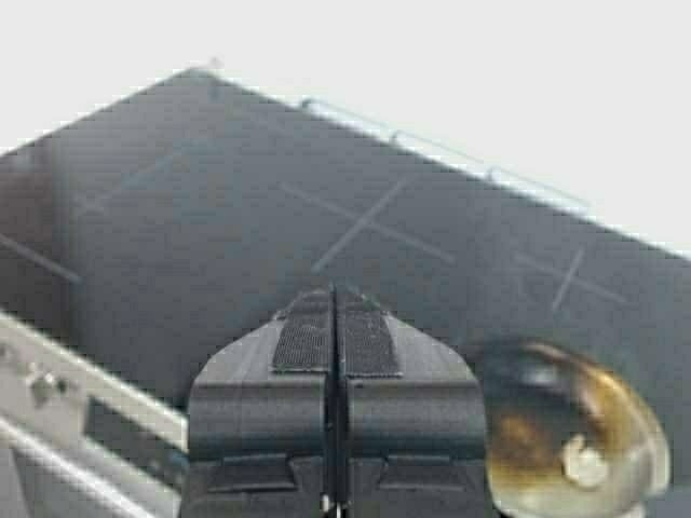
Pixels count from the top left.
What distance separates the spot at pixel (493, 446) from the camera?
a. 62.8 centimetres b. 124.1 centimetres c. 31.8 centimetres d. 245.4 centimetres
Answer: a.
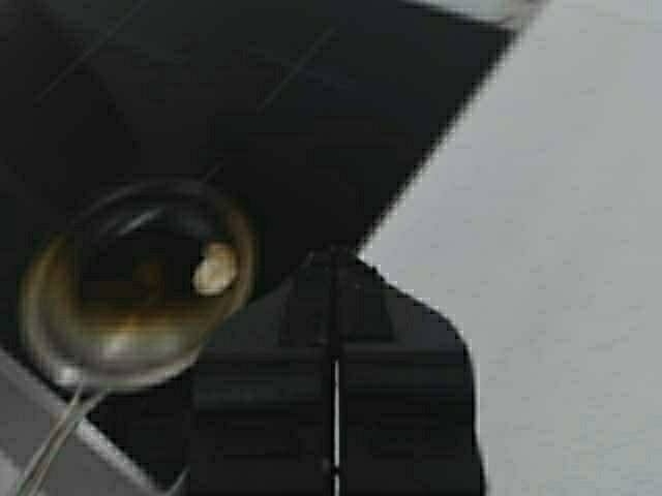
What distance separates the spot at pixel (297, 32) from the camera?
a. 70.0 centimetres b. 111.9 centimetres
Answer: a.
